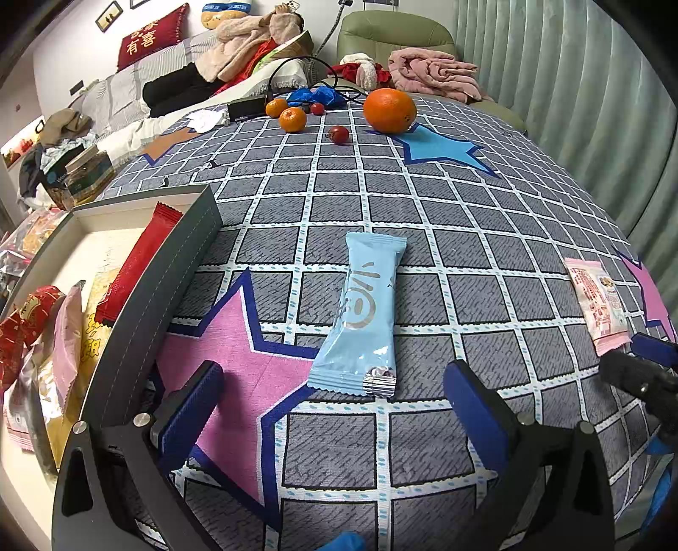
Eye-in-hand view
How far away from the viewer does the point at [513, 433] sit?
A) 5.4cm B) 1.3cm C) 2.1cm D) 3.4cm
A) 5.4cm
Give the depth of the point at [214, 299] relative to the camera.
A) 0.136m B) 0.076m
A) 0.136m
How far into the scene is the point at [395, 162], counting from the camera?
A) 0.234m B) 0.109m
A) 0.234m
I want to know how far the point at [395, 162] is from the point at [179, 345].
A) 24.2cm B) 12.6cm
A) 24.2cm
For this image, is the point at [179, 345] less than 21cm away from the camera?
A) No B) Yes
B) Yes
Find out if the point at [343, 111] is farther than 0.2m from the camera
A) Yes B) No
A) Yes
